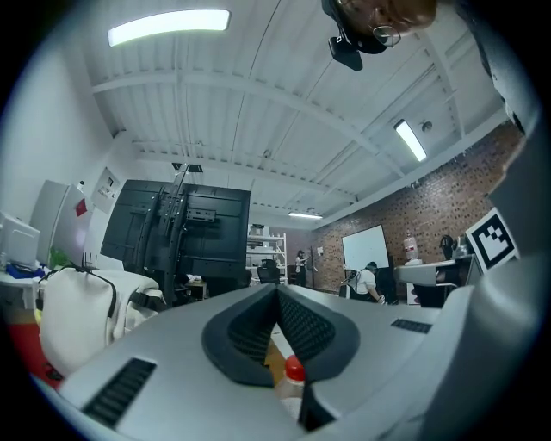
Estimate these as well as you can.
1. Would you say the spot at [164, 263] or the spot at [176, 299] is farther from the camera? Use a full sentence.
Of the two, the spot at [164, 263] and the spot at [176, 299], the farther is the spot at [176, 299].
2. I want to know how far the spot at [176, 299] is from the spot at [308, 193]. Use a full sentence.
The spot at [308, 193] lies at a distance from the spot at [176, 299] of about 12.9 feet.
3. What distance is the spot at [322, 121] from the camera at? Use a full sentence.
The camera depth at the spot at [322, 121] is 5.1 feet.
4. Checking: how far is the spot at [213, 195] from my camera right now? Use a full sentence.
The camera depth at the spot at [213, 195] is 3.4 feet.
